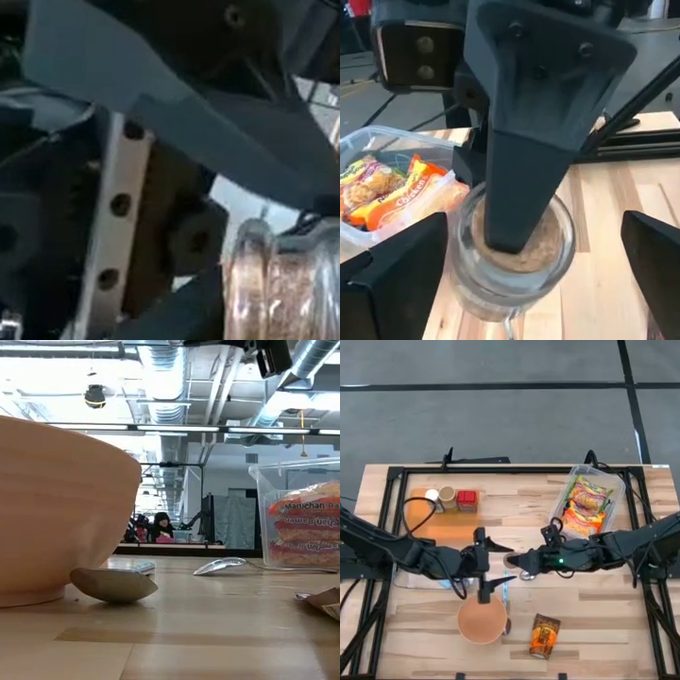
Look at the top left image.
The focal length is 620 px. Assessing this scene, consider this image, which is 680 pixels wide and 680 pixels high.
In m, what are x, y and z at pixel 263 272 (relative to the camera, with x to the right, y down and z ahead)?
(0.013, 0.015, 0.088)

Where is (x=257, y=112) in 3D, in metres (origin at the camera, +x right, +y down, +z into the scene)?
(0.016, -0.011, 0.115)

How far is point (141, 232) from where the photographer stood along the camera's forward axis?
170mm

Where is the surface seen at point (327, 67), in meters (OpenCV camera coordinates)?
(0.134, -0.088, 0.514)

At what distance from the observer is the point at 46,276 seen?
0.548 ft

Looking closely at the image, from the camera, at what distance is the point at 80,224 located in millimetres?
167

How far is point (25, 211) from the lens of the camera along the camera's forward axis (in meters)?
0.162

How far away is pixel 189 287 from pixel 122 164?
6.7 cm

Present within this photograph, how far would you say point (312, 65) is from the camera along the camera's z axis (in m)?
0.507

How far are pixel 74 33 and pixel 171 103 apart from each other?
2.7cm

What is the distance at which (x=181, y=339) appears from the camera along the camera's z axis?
7.8cm

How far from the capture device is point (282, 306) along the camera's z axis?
8.3 cm

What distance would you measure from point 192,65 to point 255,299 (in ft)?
0.233

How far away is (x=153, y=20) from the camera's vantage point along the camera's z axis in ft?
0.453

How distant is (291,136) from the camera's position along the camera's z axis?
4.38 inches
